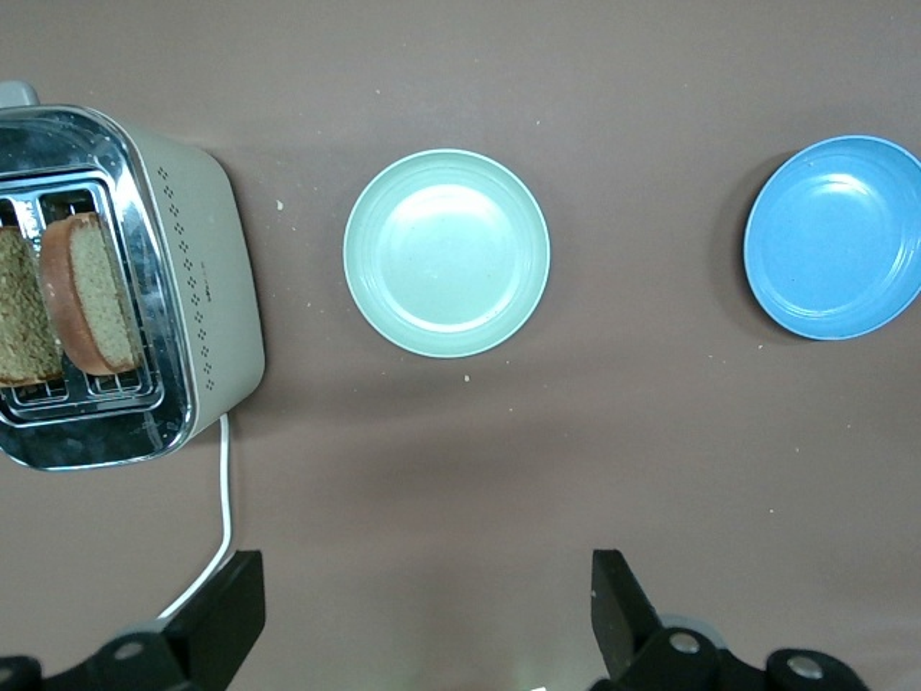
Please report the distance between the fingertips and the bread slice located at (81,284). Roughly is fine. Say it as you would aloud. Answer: thirty centimetres
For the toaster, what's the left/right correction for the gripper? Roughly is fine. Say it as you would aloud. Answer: left twenty centimetres
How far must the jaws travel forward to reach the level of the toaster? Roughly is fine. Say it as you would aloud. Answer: twenty-four centimetres
